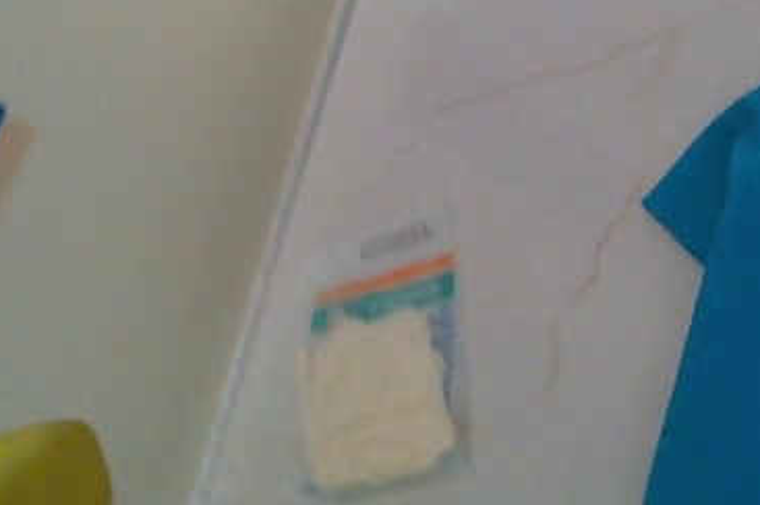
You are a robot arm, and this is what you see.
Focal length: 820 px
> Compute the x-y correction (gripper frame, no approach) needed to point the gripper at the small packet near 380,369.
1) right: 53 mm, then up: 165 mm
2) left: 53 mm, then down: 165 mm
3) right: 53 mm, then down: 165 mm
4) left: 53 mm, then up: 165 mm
2) left: 53 mm, then down: 165 mm
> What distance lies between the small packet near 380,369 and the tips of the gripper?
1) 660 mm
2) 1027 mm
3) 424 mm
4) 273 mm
4) 273 mm
